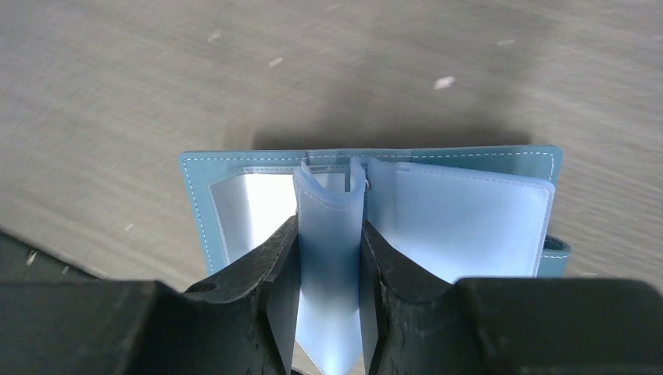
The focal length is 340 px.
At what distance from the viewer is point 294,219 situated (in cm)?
14.1

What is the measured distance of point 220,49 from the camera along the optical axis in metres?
0.170

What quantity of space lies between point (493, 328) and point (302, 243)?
0.097 meters

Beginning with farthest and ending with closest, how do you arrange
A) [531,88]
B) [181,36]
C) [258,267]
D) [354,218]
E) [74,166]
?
[74,166]
[181,36]
[531,88]
[354,218]
[258,267]

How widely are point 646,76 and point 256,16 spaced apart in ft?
0.558

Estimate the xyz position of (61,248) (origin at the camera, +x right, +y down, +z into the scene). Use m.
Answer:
(-0.189, 0.041, 0.232)

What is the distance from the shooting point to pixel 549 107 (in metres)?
0.145

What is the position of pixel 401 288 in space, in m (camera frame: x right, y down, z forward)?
(0.015, 0.022, 0.073)

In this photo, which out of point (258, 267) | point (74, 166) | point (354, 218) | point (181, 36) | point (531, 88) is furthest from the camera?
point (74, 166)

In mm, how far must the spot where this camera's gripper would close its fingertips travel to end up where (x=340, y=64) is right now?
77

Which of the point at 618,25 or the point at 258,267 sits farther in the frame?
the point at 618,25

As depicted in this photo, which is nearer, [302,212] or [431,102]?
[302,212]

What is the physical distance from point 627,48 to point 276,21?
0.149 metres

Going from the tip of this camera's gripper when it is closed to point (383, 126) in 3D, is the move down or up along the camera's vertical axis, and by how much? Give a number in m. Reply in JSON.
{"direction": "up", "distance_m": 0.047}

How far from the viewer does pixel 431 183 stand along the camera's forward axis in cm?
12.9

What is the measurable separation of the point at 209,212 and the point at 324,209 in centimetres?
6.2

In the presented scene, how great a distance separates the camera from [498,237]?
0.407 feet

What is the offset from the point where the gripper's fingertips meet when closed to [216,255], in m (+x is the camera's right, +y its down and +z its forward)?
(-0.053, 0.015, 0.012)

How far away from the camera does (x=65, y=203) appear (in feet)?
0.723

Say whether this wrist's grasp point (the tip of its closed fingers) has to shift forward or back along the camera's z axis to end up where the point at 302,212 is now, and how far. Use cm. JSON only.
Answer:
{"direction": "back", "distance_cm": 2.6}

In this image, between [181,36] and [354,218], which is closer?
[354,218]

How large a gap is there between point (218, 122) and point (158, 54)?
0.048 metres

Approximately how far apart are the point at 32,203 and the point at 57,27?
4.67 inches

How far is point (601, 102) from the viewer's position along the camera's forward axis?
0.141 meters

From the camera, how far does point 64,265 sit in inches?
9.26

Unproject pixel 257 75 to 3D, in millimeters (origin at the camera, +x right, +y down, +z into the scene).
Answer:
(-38, -57, 170)

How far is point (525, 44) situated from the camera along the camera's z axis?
0.463 feet
